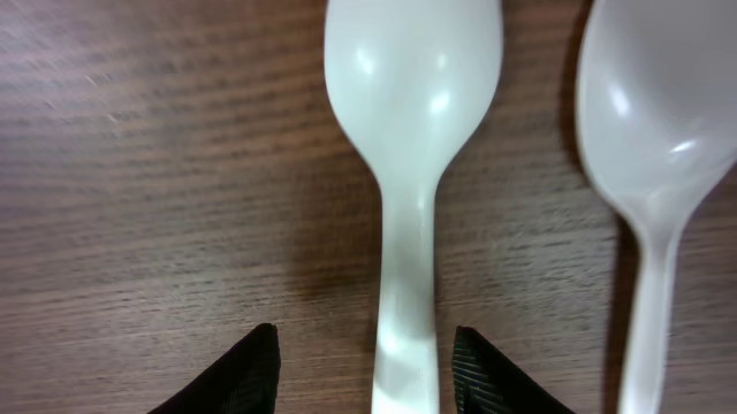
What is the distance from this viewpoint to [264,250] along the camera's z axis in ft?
0.322

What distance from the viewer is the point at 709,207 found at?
93 mm

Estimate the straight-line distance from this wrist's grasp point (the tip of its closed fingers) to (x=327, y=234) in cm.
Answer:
2.9

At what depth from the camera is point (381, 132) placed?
0.264 feet

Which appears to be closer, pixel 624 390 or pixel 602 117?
pixel 602 117

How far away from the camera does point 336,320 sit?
0.108m

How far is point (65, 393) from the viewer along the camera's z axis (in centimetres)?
12.1

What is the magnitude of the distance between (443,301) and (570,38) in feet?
0.233

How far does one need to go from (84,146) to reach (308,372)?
87 millimetres

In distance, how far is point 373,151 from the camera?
0.271 feet

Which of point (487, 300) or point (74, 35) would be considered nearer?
point (74, 35)

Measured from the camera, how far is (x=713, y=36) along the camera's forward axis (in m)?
0.077

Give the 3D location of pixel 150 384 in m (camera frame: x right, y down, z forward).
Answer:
(-0.069, 0.058, 0.119)

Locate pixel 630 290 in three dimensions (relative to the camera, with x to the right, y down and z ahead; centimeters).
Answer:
(7.4, 2.4, 10.4)

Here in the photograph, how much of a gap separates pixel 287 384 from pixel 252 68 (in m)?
0.095

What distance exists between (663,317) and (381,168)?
0.093 metres

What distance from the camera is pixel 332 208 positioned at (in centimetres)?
9.3

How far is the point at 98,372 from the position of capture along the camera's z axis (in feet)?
0.383

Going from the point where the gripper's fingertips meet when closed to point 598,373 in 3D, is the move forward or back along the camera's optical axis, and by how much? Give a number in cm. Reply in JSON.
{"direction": "forward", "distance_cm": 2.2}

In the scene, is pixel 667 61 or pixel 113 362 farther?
pixel 113 362

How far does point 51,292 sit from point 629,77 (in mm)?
155

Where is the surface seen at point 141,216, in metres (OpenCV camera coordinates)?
(-0.057, 0.003, 0.094)

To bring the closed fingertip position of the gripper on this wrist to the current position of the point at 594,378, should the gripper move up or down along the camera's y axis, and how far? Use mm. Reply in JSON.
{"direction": "down", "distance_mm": 20}

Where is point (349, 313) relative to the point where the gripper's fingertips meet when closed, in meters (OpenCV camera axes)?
(-0.004, -0.004, 0.012)

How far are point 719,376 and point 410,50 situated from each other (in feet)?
0.461
